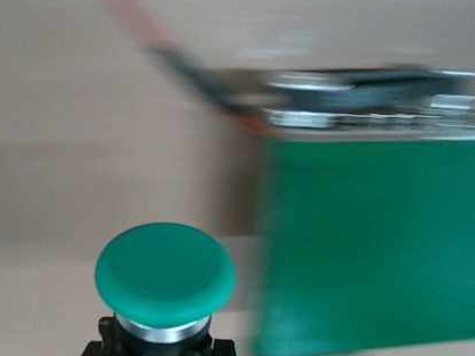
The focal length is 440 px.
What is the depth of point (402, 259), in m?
0.255
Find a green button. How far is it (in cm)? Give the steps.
Position in the image: (165, 275)
Endpoints: (95, 275), (234, 275)
Apparent size = 234 - 95 = 139 px
Real size ≈ 3.9 cm
Depth = focal length × real size / apparent size = 440 × 3.9 / 139 = 12.3 cm
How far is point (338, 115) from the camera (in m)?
0.213
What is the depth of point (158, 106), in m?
0.261
